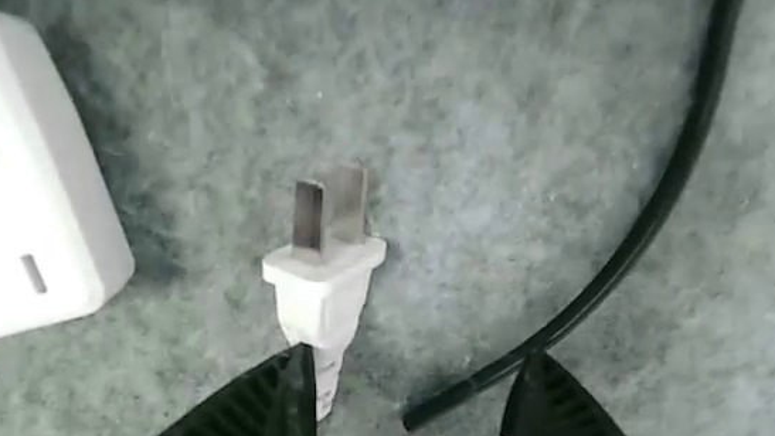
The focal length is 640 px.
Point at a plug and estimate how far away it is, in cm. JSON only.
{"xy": [319, 273], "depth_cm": 11.8}
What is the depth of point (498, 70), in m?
0.117
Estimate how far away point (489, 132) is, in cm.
12.2
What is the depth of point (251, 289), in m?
0.130
